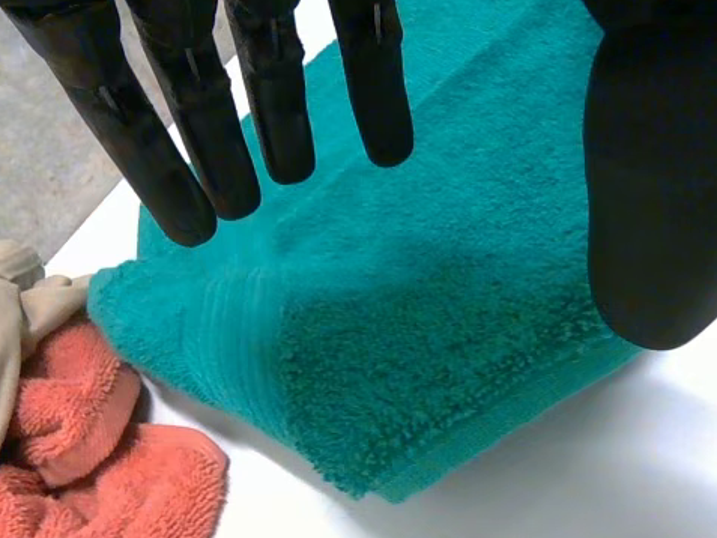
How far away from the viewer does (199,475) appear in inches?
7.90

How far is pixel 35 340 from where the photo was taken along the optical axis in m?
0.279

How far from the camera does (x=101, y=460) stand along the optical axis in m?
0.248

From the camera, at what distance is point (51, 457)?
0.234 meters

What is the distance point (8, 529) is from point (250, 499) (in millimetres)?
85

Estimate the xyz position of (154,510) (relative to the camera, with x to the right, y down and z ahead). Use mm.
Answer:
(-69, 81, 194)

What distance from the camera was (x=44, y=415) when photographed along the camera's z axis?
0.235m

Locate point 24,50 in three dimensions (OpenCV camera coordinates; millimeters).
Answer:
(-315, -206, 574)

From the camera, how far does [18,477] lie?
0.772 ft

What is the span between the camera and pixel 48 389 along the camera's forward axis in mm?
241

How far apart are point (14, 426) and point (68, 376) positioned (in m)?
0.030

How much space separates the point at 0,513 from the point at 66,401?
4.6 cm

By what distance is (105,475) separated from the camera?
0.239 m

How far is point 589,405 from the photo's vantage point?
15.8cm

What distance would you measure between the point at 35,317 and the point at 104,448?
8.3 centimetres

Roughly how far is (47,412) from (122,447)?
1.33 inches

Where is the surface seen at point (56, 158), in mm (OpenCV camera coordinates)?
(-304, -111, 605)
